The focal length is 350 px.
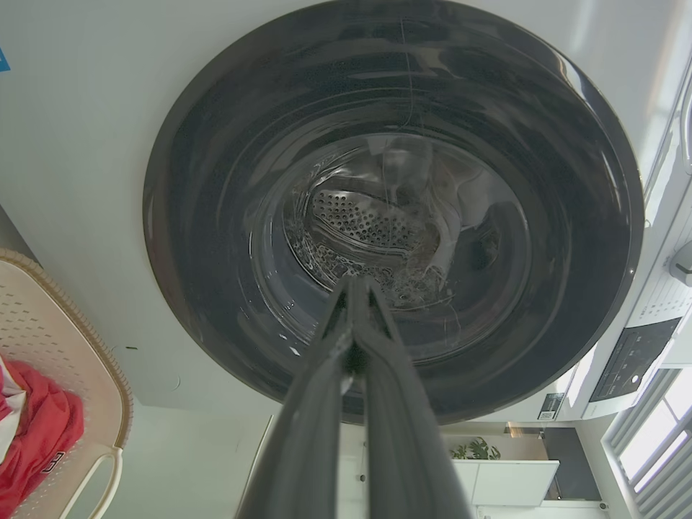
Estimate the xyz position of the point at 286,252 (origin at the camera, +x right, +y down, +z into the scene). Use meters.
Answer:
(-0.071, -0.008, 0.425)

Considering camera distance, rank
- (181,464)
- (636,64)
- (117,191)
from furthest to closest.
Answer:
(181,464) > (117,191) > (636,64)

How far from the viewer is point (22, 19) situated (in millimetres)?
318

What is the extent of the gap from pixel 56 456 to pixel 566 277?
60.2cm

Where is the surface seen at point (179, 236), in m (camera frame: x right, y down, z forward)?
(-0.175, -0.024, 0.375)

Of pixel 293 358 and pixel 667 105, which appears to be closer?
pixel 667 105

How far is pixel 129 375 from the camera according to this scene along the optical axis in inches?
22.38

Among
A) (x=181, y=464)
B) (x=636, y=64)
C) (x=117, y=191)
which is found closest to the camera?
(x=636, y=64)

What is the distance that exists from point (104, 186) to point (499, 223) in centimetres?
42.3

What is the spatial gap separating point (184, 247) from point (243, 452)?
1.063 m

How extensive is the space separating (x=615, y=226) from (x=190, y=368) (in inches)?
22.04

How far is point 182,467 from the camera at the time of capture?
2.784 ft

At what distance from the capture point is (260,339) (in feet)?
1.460

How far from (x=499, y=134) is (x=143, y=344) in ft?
1.758

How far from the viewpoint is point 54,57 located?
1.087ft

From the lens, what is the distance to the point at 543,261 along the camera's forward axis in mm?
342

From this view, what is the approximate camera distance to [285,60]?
11.16 inches

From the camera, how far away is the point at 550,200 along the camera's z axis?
0.307 meters

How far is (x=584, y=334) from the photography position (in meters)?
0.355

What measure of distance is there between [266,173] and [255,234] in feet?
0.241

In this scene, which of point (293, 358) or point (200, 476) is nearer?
point (293, 358)

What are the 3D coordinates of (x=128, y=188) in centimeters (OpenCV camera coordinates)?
(-23.6, -7.7, 38.7)

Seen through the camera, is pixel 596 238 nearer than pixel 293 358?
Yes
